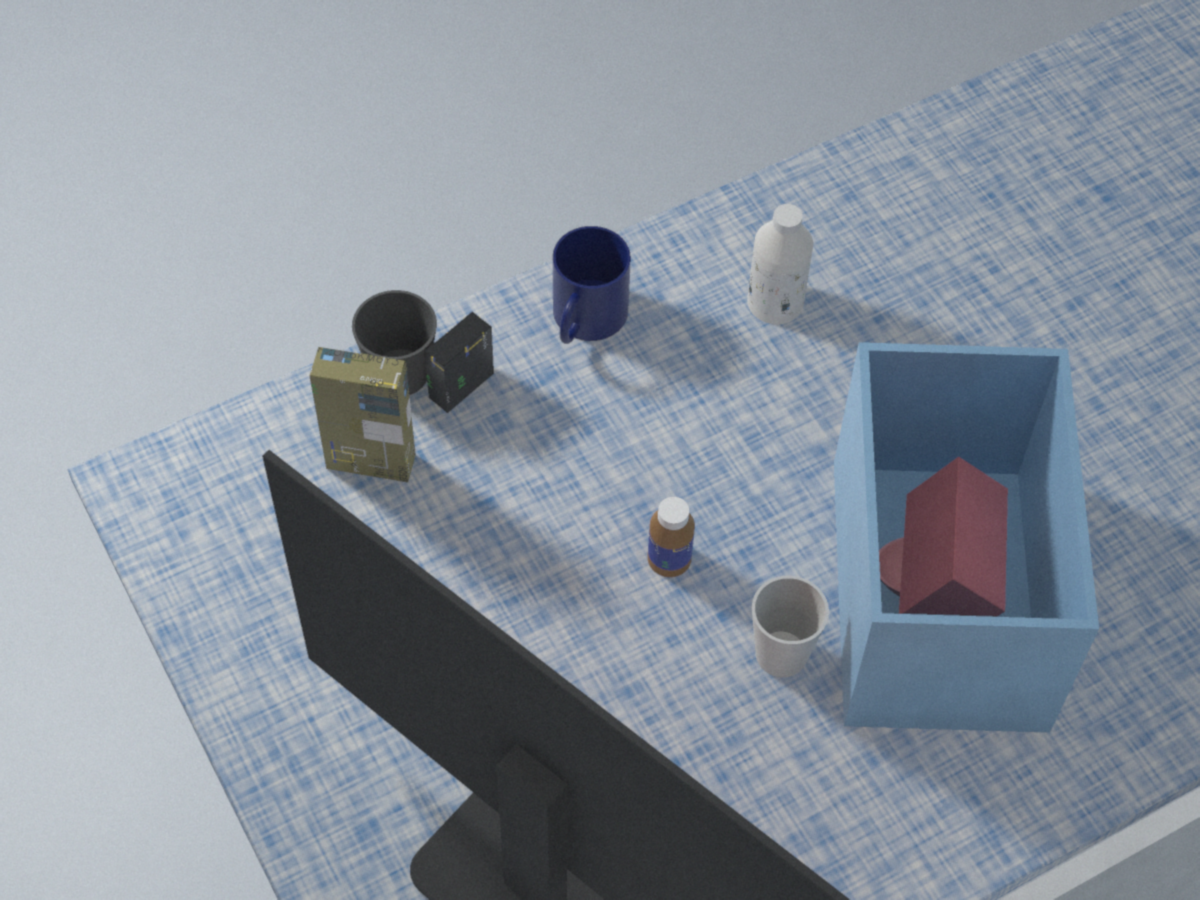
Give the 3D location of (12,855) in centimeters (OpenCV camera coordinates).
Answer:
(-82.3, 56.8, 295.0)

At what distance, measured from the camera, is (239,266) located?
3.499 meters

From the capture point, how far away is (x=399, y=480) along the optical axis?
2.178 m

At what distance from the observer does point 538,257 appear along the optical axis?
138.53 inches

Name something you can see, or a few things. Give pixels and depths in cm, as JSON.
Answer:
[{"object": "bottle", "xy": [780, 267], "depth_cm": 220.6}]

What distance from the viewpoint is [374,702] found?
1926 millimetres

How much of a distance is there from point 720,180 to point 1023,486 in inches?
61.09

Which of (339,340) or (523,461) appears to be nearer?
(523,461)

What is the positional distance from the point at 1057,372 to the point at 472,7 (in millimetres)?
2054

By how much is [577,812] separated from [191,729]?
4.721ft

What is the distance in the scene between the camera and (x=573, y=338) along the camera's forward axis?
7.372 ft

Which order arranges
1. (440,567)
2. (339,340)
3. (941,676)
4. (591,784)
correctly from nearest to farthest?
(591,784) → (941,676) → (440,567) → (339,340)

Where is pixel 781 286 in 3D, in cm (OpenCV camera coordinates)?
(19.3, -17.3, 223.4)

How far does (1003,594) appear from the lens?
1968 mm

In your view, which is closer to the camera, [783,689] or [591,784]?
[591,784]

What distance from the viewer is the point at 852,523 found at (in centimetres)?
202.1

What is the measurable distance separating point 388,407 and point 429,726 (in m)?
0.354

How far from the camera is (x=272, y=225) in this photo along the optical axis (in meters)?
3.546
